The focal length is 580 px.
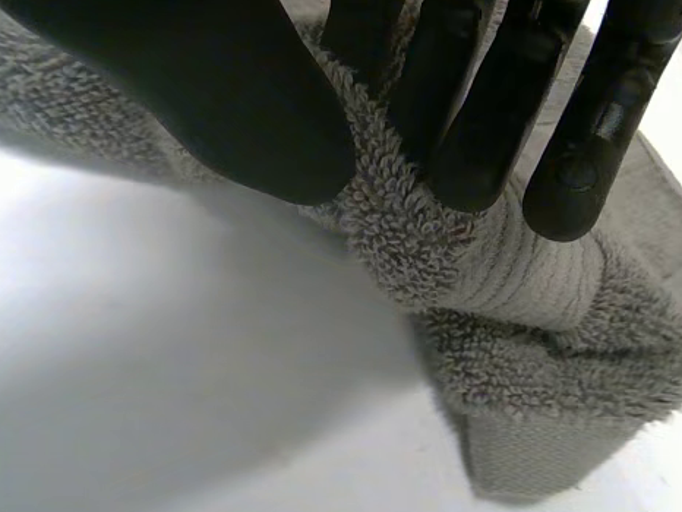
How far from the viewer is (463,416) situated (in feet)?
0.53

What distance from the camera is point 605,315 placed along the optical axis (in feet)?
0.54

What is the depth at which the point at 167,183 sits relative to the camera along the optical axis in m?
0.16

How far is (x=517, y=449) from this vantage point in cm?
15.5

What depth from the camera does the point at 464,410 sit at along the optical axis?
0.516 feet

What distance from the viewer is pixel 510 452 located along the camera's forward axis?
0.509ft

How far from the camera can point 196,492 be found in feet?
0.42

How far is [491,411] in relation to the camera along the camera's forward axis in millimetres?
156
